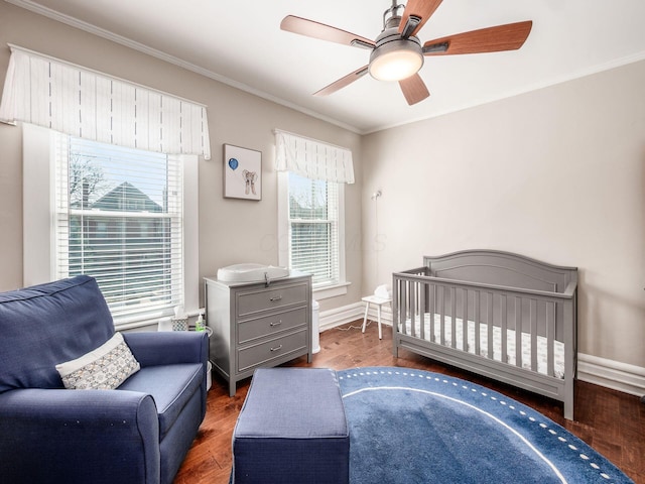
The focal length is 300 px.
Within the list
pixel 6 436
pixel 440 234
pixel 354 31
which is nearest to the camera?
pixel 6 436

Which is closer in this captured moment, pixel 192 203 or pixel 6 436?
pixel 6 436

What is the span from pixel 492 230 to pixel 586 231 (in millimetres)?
717

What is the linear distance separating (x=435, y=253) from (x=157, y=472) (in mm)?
3096

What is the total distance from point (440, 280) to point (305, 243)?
5.16 feet

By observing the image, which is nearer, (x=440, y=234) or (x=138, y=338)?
(x=138, y=338)

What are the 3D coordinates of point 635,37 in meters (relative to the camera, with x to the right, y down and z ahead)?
(2.20, -1.43, 2.08)

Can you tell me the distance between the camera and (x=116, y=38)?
6.92 ft

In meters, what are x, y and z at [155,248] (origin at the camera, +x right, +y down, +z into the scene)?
(-1.34, 0.05, 2.38)

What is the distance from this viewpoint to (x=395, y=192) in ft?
12.4

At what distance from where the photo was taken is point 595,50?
222 centimetres

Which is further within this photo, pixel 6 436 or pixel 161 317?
pixel 161 317

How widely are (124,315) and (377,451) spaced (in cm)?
198

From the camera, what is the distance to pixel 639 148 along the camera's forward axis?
7.51 feet

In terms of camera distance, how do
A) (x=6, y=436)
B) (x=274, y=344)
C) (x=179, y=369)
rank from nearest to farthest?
(x=6, y=436) < (x=179, y=369) < (x=274, y=344)

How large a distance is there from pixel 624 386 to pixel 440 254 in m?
1.77

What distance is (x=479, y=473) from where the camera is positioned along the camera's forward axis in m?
1.49

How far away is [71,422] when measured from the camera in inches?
42.4

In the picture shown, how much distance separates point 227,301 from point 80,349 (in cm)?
89

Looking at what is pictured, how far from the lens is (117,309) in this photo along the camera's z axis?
2.21 metres

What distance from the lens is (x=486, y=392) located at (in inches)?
87.7

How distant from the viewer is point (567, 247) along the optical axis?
8.51ft

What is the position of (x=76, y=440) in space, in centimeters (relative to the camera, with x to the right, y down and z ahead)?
(-90, 72, 108)
